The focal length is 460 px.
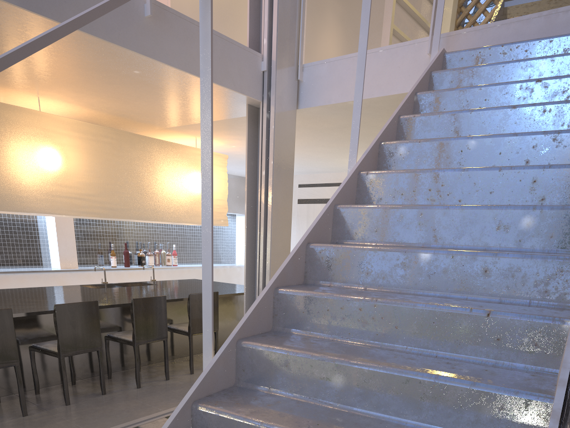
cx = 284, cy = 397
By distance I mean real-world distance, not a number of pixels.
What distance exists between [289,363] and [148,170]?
2.16 m

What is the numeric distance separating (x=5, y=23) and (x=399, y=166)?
1.17 metres

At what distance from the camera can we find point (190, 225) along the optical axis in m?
4.17

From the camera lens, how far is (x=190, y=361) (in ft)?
7.78

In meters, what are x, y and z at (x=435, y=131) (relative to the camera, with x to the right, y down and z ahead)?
(0.41, -0.73, 1.25)

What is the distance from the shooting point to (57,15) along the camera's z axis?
1.26 metres

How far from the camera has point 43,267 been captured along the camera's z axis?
10.6 ft

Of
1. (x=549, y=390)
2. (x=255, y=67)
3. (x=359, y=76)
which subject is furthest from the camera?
(x=255, y=67)

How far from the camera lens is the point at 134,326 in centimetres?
204

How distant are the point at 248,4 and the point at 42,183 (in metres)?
1.15

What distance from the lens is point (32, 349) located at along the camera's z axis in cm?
192

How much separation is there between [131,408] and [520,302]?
5.02ft

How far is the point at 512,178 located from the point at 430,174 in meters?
0.18

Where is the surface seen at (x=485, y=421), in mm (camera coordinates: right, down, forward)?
(285, 33, 652)

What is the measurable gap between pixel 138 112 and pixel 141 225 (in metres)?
1.66

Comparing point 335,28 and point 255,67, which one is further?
point 335,28

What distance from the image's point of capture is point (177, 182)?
2615 millimetres

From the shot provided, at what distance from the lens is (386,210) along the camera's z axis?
1.01 meters

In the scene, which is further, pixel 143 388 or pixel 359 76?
pixel 143 388

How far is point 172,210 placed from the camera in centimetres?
264

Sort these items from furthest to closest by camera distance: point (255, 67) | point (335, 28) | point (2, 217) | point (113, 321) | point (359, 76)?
point (335, 28)
point (2, 217)
point (113, 321)
point (255, 67)
point (359, 76)

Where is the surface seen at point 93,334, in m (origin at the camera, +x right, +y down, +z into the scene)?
(-0.80, -0.27, 1.92)

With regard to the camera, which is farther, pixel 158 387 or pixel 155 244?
pixel 155 244
